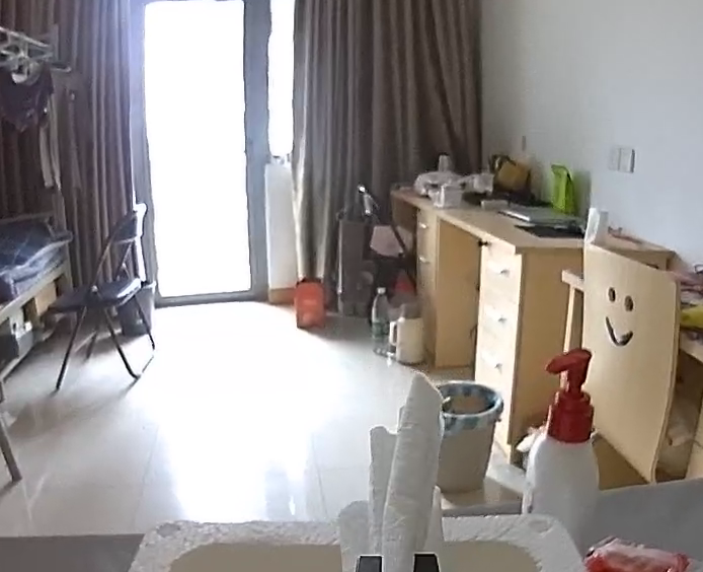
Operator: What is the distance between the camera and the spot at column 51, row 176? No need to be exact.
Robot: 122 inches
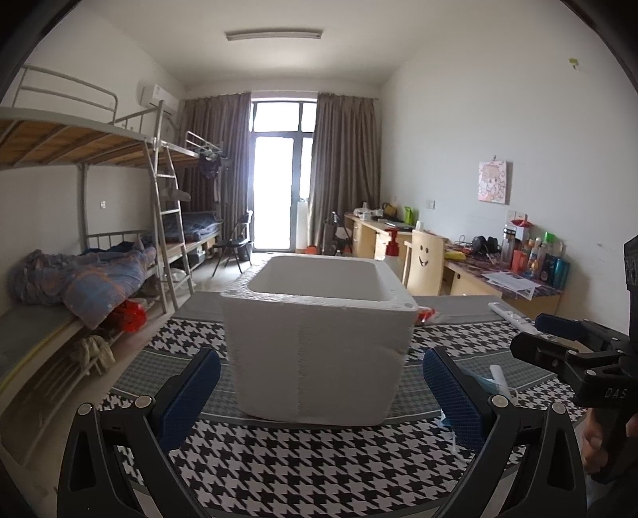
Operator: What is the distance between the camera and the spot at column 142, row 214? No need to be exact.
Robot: 104 inches
